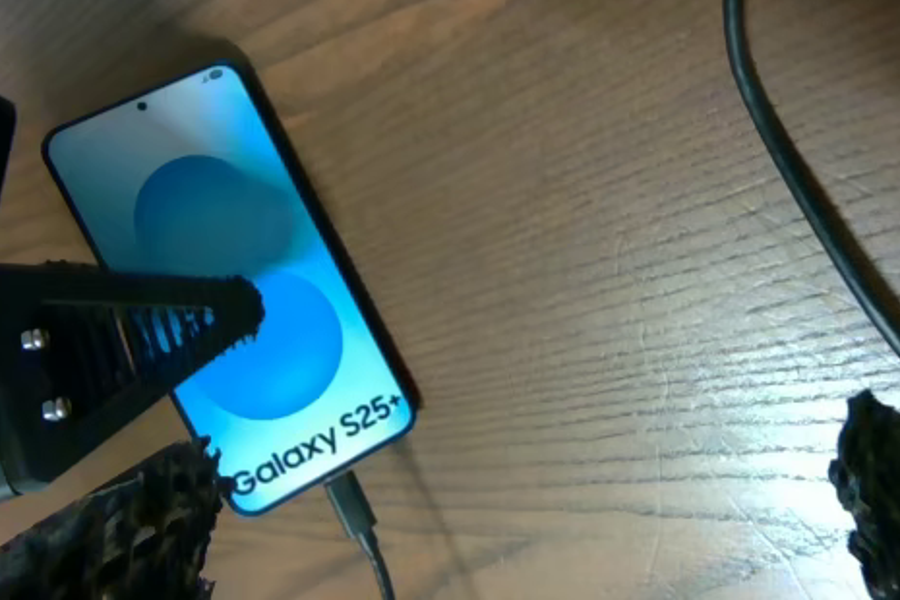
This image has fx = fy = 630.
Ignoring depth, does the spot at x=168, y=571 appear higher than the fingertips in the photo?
no
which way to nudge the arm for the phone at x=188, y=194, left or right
left
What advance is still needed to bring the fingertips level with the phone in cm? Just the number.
15.0
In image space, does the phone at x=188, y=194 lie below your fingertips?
no
